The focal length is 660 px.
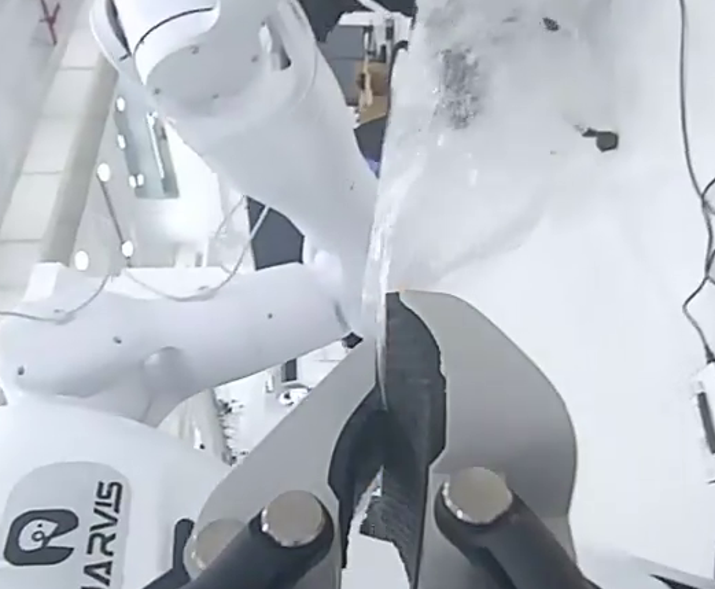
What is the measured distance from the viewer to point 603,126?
1.980 m

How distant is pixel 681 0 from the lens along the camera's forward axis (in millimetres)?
1593

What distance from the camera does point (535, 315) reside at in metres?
2.458

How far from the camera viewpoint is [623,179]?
1868 mm

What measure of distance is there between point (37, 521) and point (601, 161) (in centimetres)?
195.8

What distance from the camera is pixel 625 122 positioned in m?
1.860

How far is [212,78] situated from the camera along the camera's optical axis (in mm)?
421

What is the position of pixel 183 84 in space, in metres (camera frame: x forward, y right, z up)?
(0.419, -0.108, 0.128)

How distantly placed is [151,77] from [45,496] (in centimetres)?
24.5

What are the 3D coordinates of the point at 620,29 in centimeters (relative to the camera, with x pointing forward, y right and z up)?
(187.2, 74.1, 75.6)

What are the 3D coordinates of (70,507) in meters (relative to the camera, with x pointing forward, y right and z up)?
(0.339, -0.149, -0.110)

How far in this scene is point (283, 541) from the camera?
0.081 meters

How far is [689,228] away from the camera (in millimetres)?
1561

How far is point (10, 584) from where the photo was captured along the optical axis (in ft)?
0.997
